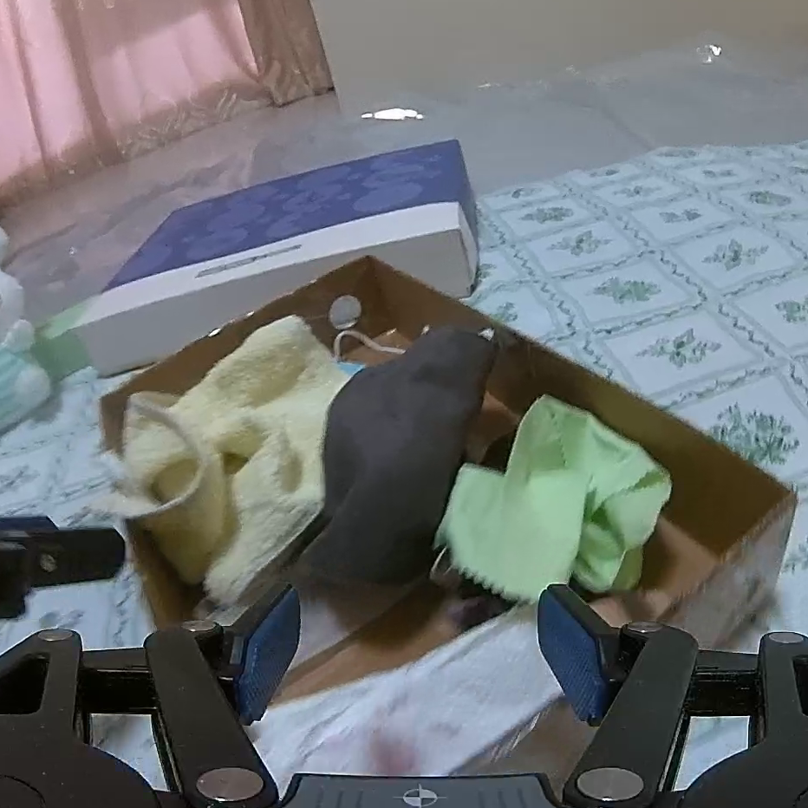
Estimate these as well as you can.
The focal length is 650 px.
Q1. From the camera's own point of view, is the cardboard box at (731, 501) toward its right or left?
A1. right

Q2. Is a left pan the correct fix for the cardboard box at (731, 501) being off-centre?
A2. no

